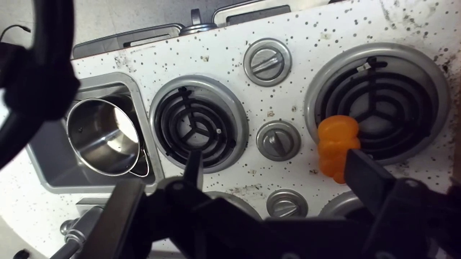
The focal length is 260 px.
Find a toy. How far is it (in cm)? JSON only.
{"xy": [338, 148], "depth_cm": 28.0}
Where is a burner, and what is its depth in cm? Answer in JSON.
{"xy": [381, 104], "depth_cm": 28.8}
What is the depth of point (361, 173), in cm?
14.0
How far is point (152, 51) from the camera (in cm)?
35.1
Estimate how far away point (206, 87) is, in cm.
33.7
